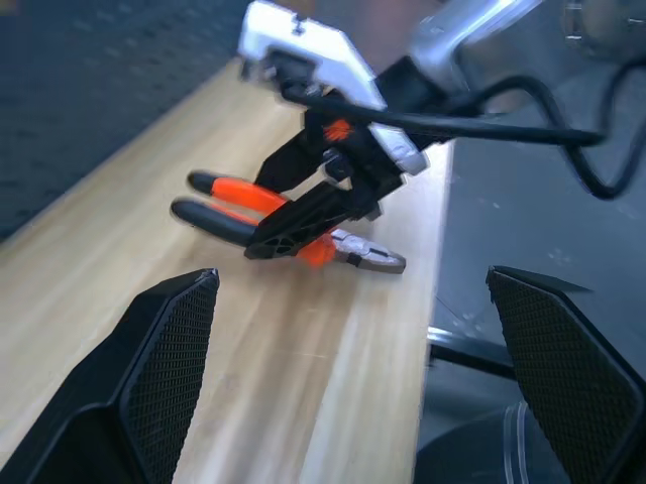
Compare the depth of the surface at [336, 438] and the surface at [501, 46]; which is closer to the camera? It's the surface at [501, 46].
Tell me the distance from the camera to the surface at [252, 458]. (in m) Maybe 0.195 m.
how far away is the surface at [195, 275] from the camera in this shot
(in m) Roughly 0.097 m.
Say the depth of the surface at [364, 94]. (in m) Somewhere near 0.191 m.
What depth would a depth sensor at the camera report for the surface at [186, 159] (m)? Estimated at 0.350 m.
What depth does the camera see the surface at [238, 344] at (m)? It's 0.235 m away.
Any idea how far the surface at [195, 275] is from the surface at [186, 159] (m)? 0.281 m or so.
